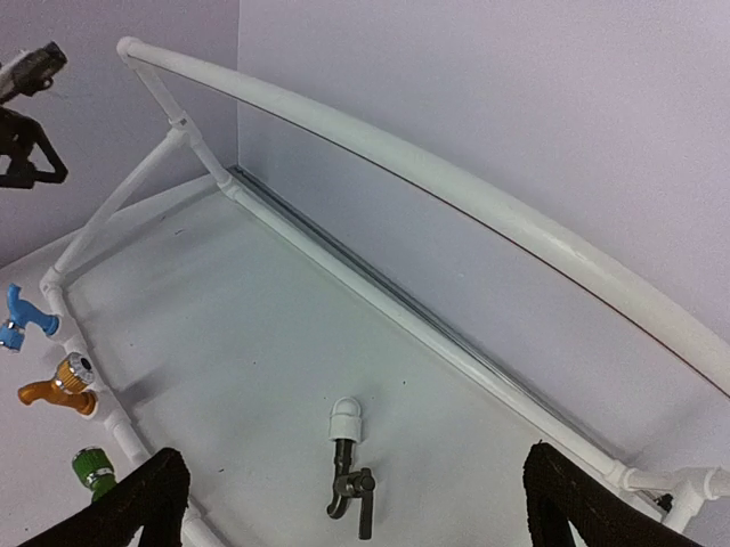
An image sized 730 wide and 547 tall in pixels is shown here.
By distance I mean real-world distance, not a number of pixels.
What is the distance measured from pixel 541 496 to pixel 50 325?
57.8cm

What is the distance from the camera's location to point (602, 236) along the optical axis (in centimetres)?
39.7

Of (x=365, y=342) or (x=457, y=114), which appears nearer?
(x=457, y=114)

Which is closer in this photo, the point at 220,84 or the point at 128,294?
the point at 220,84

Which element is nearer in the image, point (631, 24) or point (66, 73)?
point (631, 24)

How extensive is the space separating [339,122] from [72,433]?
495mm

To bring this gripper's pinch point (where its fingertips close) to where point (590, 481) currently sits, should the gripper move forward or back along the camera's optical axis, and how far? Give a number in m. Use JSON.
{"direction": "back", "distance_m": 0.025}

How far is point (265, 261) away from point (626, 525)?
0.654m

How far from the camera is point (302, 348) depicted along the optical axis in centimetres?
55.5

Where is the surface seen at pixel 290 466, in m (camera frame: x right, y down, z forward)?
(-0.079, 0.230, 0.428)

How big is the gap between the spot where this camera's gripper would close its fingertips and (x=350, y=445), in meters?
0.373

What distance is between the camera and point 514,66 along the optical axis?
385 millimetres

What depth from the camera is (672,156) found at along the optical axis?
300 mm

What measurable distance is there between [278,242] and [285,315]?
6.69 inches

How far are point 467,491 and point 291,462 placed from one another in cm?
22.1

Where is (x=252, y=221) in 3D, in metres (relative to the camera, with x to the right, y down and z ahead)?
(-0.201, -0.102, 0.740)

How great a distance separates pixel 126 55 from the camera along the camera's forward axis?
431 millimetres

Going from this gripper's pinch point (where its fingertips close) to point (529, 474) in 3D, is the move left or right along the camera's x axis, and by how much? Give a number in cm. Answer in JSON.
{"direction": "right", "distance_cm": 4.5}

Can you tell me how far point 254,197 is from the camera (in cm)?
75.0

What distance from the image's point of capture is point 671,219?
32.7 centimetres

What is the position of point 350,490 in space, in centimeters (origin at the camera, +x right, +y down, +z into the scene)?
(-0.6, 22.4, 36.6)

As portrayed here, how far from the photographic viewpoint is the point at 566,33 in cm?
32.3

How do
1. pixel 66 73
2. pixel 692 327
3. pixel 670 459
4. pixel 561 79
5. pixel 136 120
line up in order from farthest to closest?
pixel 136 120 → pixel 66 73 → pixel 670 459 → pixel 561 79 → pixel 692 327

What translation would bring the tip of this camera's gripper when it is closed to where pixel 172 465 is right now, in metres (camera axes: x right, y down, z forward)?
(-0.050, -0.001, -0.007)

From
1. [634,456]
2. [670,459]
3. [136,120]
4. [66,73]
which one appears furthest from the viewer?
[136,120]

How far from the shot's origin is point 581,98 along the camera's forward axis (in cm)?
34.8

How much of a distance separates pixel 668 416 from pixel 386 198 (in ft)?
1.795
